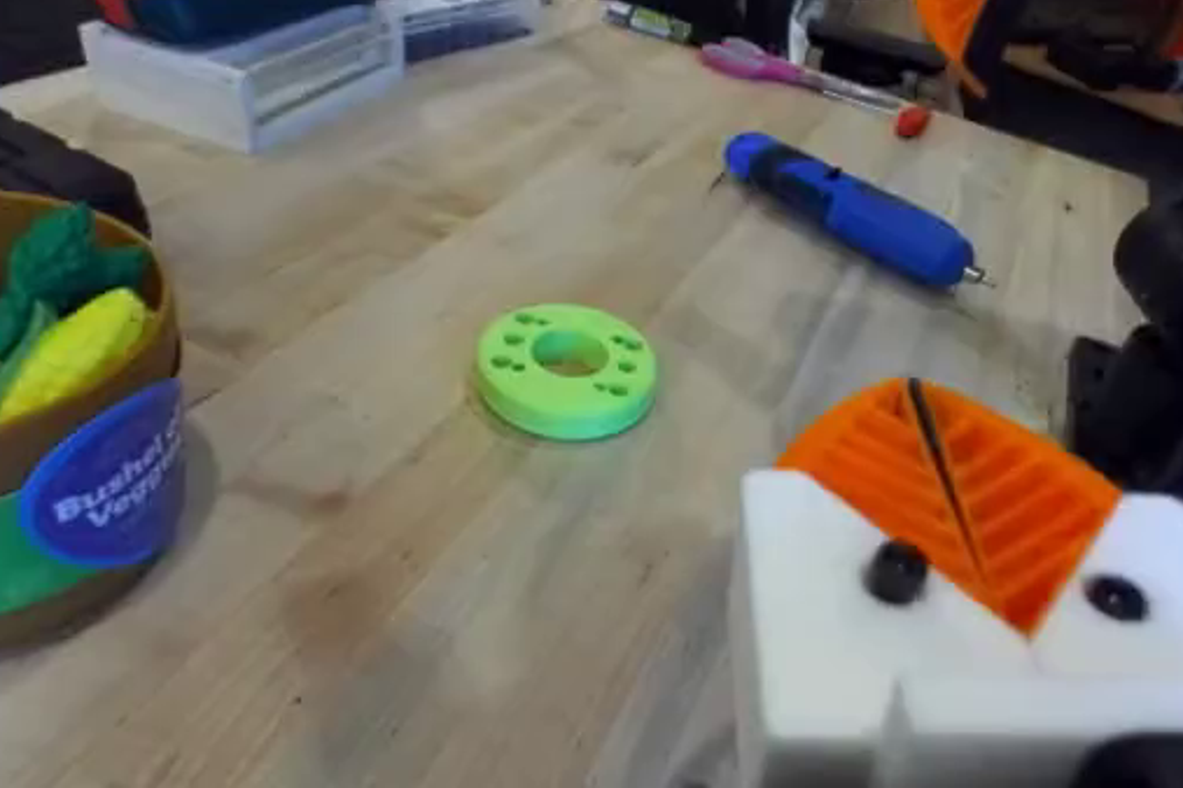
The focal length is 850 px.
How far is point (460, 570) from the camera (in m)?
0.331
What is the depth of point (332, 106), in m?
0.608
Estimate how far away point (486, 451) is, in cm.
38.3
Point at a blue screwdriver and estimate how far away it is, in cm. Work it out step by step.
Location: (852, 201)
Endpoints: (724, 148), (986, 280)
Size in pixels = sqrt((986 - 724)^2 + (280 - 148)^2) = 293 px
True size: about 21.8 cm
Depth = focal length * true size / size in pixels = 850 * 21.8 / 293 = 63.2 cm
